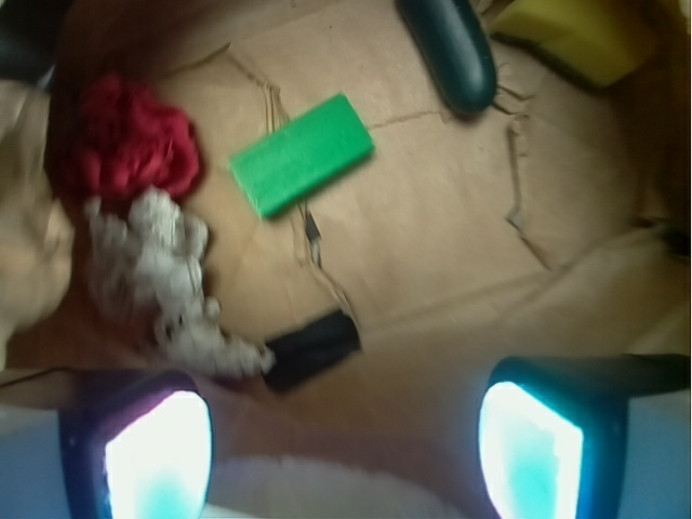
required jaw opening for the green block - 0.029 metres
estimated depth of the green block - 0.155 metres
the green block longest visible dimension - 0.059 metres
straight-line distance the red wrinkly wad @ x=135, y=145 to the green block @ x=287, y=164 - 0.062 metres
